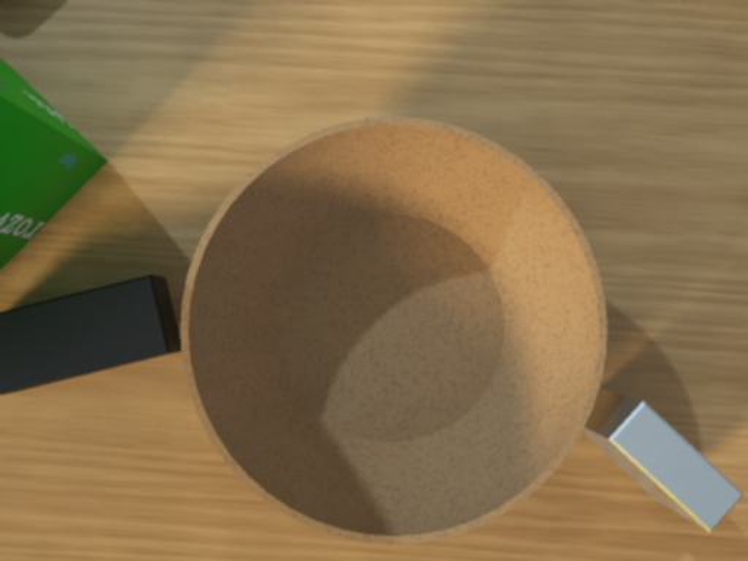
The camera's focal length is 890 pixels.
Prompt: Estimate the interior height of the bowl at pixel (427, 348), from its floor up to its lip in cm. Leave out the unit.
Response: 3.8

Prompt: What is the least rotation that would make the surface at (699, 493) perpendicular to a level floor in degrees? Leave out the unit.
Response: 90

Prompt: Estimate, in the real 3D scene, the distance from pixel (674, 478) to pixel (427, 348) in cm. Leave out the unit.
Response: 8.7

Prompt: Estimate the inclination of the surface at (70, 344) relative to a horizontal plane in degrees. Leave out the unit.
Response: 0

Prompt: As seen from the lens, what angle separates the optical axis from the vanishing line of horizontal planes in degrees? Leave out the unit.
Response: 87

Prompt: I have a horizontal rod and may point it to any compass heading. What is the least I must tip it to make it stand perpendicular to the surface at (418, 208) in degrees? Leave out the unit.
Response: 41

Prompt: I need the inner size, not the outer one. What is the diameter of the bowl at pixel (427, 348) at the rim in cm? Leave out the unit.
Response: 11.7

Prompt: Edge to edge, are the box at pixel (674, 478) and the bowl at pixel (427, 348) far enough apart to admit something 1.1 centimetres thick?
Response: nope

